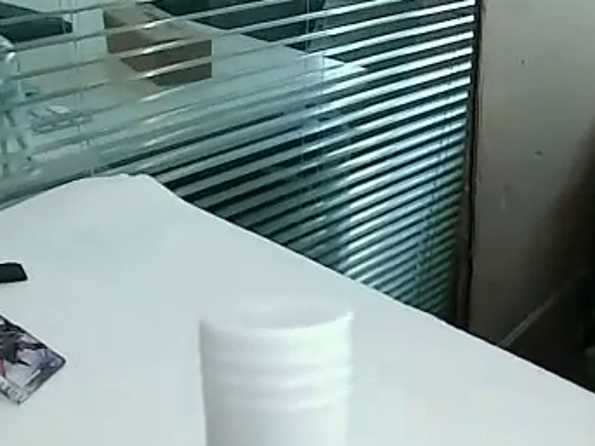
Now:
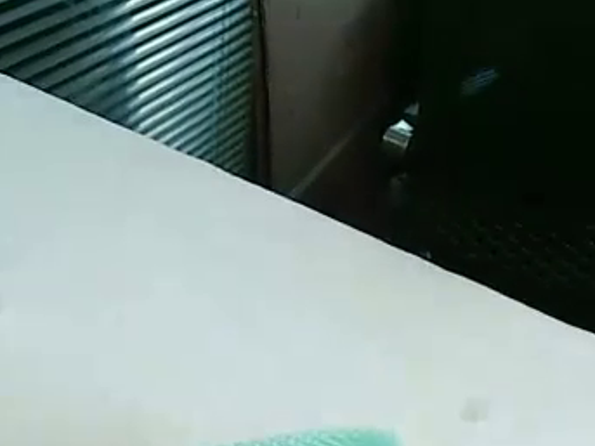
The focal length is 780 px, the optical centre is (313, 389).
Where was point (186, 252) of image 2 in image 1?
[412, 397]
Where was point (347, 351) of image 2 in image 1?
out of view
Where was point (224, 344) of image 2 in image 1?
out of view
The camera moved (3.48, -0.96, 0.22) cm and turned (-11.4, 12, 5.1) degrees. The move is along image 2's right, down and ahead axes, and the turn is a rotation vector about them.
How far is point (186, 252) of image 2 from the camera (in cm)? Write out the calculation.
Match in image 1: (412, 397)
Lens distortion: small
With the camera's turn undone = (412, 397) rotated by (11.4, -12, -5.1) degrees = (241, 238)
Parallax in x = 241 - 186 = 55 px
Pixels from centre = 241 - 313 = -72 px
Depth = (focal length * move right - pixels from centre * move ahead) / parallax = (780 * 3.48 - (-72) * 0.22) / 55 = (2714.4 - (-15.84)) / 55 = 2730.24 / 55 = 49.6 cm
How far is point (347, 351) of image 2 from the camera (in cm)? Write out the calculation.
Match in image 1: out of view, so can't triangulate
Depth by eye ~ 45.5 cm
